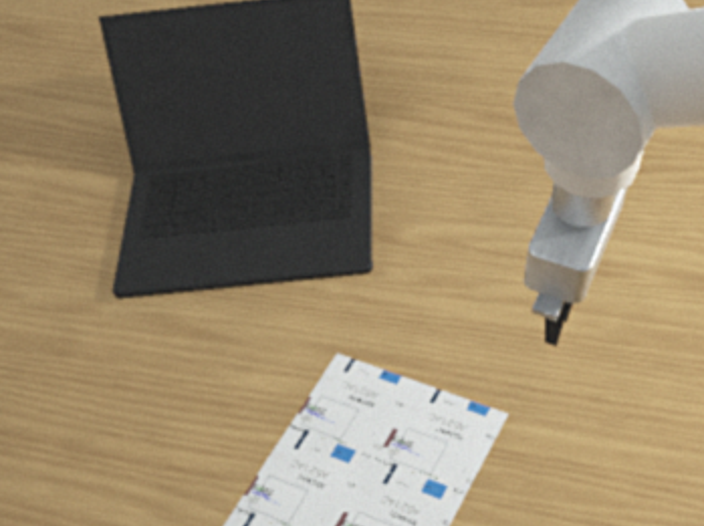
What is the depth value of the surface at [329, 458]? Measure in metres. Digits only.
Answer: 1.02
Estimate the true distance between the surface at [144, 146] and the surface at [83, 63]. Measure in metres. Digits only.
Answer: 0.28
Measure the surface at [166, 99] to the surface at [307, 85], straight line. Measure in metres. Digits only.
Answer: 0.18
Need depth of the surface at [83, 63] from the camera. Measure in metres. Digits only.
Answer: 1.54
